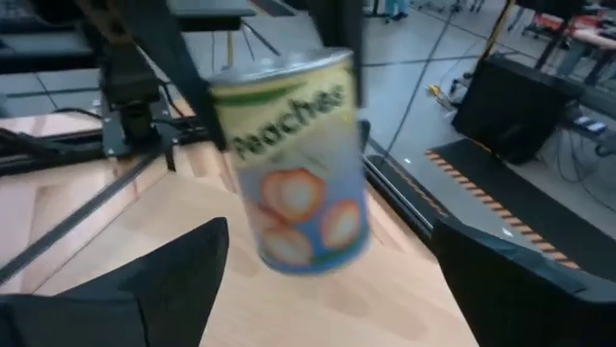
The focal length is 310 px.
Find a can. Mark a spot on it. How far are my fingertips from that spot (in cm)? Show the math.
Where the fingertips would meet: pixel (336, 228), depth ≈ 10.9 cm
Can: pixel (285, 96), depth ≈ 11.1 cm
Ahead = object depth − fingertip depth = 11.1 − 10.9 = 0.2 cm
Right of the fingertips ≈ -1.8 cm
Down from the fingertips ≈ -4.6 cm
Distance = √(ahead² + right² + down²) = √(0.2² + (-1.8)² + (-4.6)²) = 4.9 cm
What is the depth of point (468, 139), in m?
2.509
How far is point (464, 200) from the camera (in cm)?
192.7
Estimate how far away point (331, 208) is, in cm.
13.4
